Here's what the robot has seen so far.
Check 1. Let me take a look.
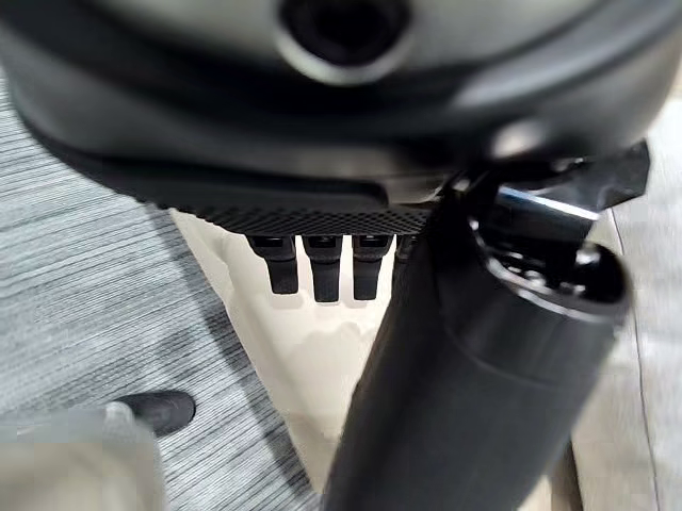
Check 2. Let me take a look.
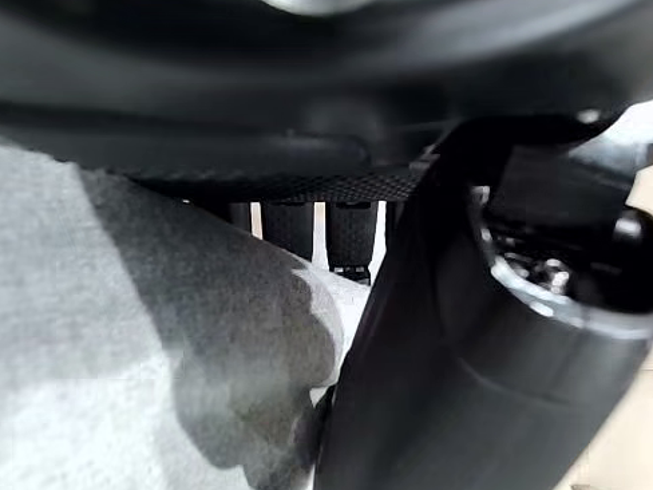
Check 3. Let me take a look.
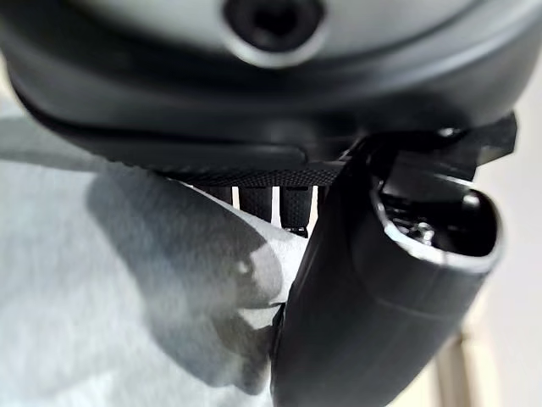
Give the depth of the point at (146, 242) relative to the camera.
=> 7.7cm.
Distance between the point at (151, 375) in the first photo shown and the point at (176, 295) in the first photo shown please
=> 13.5cm.
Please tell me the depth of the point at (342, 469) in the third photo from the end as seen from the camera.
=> 8.5cm.
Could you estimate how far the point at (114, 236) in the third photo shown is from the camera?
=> 7.3cm.
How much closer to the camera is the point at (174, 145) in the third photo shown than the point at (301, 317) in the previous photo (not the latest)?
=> 3.0cm.
